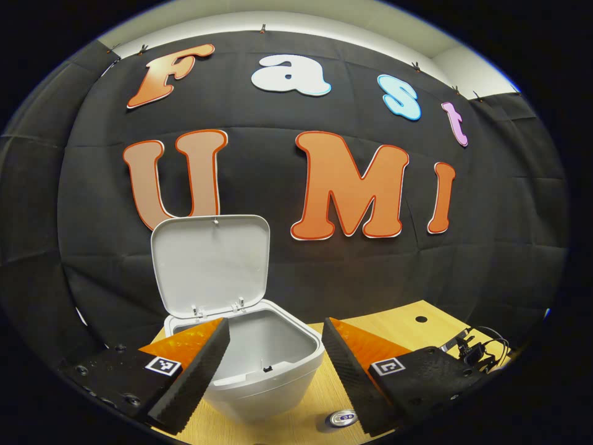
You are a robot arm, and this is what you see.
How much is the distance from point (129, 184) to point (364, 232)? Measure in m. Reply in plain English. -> 0.740 m or so.
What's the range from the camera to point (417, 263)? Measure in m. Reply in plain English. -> I'd estimate 0.684 m.
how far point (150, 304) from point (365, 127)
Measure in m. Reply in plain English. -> Best guess: 1.004 m.
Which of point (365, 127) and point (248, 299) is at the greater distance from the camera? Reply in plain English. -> The more distant is point (365, 127).
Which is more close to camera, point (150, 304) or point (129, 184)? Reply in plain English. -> Should be point (129, 184).
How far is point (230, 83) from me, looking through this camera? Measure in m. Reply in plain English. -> I'd estimate 0.433 m.
